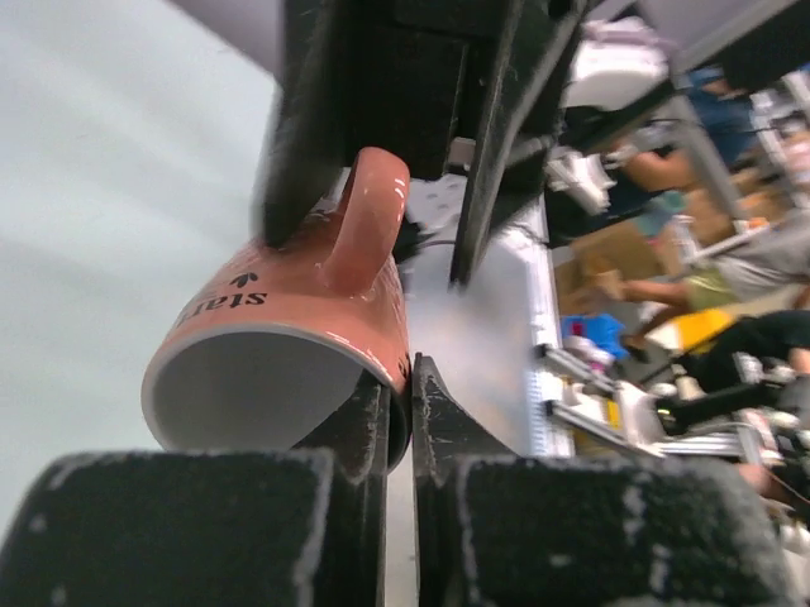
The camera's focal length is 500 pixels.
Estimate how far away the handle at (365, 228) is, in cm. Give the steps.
Physical size ≈ 3.7 cm
Opposite edges: (344, 295), (389, 153)
Size in the image = sqrt((389 - 344)^2 + (295 - 153)^2) = 149 px
Distance = focal length * physical size / size in the image = 500 * 3.7 / 149 = 12.4 cm
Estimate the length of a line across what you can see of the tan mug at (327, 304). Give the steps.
Physical size ≈ 5.8 cm
Opposite edges: (189, 302), (403, 306)
Size in the image = sqrt((403 - 189)^2 + (306 - 302)^2) = 214 px
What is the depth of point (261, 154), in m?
0.677
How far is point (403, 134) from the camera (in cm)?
17.6
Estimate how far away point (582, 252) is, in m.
2.474
